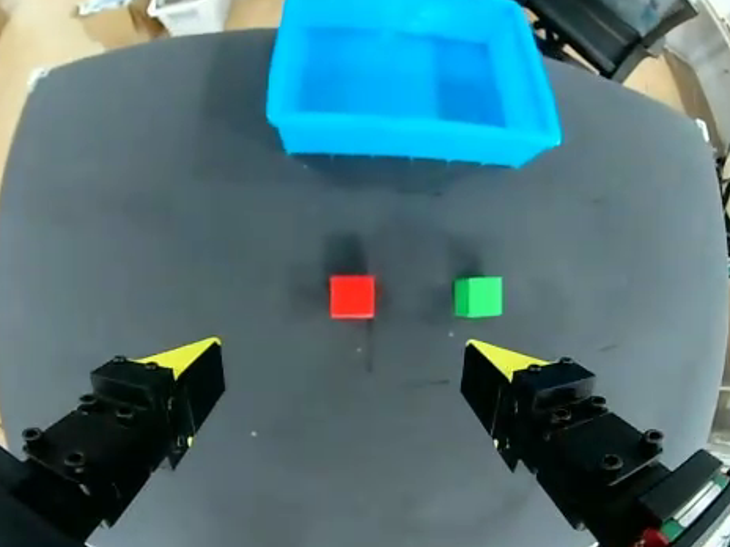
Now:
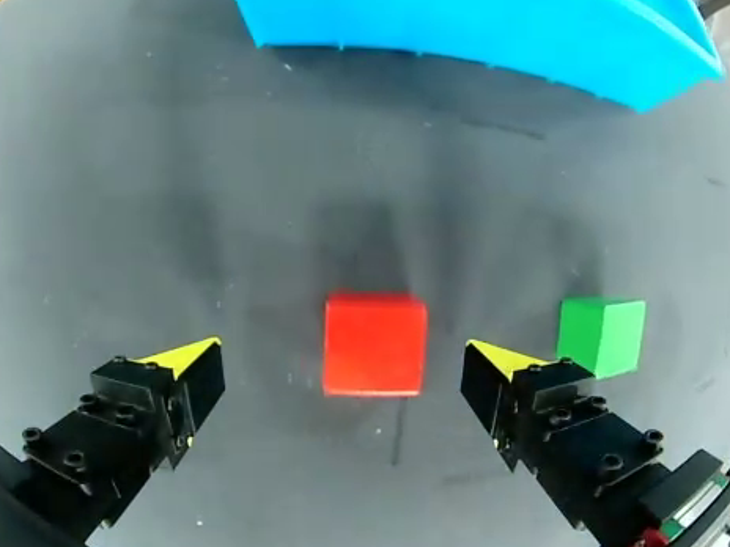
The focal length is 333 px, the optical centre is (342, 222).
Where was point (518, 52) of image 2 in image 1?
[423, 147]
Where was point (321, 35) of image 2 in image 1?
[318, 145]
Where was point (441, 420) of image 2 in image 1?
[388, 344]
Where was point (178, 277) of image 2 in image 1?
[249, 272]
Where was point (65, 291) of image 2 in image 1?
[170, 286]
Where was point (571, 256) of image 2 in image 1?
[458, 256]
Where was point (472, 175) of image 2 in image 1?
[396, 216]
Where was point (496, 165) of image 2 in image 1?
[410, 210]
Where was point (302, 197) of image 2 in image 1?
[312, 231]
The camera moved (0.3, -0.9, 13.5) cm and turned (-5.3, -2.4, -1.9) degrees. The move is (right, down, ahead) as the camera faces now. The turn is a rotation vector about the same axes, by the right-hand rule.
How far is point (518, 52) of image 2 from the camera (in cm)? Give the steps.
Match in image 1: (423, 147)
Lens distortion: too large to triangulate
Depth by eye ~ 11.7 cm
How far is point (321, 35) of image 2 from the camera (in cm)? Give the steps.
Match in image 1: (318, 145)
Lens distortion: too large to triangulate
Depth by eye ~ 12.4 cm
